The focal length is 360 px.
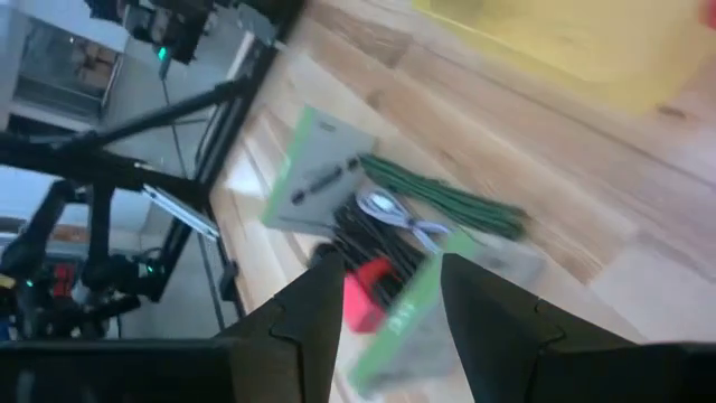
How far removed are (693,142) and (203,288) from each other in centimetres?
275.8

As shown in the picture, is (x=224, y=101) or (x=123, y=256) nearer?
(x=224, y=101)

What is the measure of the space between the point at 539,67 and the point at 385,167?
0.143 m

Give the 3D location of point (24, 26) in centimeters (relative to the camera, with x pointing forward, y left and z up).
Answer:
(362.1, 335.3, 177.9)

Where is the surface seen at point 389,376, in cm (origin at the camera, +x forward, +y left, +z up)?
(21.3, -1.8, -10.2)

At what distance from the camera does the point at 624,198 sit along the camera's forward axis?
20.6 cm

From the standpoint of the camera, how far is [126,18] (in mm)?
384

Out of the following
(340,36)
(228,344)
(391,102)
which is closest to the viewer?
(228,344)

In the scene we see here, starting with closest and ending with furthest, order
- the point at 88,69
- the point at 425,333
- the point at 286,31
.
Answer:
the point at 425,333, the point at 286,31, the point at 88,69

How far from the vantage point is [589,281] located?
0.211m

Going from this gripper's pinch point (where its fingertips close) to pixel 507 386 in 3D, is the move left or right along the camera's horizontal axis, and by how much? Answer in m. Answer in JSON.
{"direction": "right", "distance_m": 0.018}

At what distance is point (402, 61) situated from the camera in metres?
0.369

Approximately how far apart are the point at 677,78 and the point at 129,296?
2.827ft

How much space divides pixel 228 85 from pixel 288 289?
596 millimetres

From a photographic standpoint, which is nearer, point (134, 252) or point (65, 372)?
point (65, 372)

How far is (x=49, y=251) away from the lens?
2.196 ft

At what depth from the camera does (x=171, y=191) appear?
2.104 feet

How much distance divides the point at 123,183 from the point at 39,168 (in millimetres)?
107

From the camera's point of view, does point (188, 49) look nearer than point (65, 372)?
No

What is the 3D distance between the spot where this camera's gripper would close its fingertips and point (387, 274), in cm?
19.1

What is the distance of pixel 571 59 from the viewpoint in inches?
9.60

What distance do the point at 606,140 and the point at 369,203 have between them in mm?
179

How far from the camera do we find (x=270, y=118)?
56.4 cm

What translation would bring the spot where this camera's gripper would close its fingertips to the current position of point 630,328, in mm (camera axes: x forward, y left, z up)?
(83, -135, -48)

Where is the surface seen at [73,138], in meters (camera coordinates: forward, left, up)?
(0.534, 0.424, 0.097)

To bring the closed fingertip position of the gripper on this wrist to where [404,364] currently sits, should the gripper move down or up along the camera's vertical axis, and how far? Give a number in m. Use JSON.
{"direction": "down", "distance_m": 0.075}

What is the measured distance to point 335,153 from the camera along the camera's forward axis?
1.115 ft
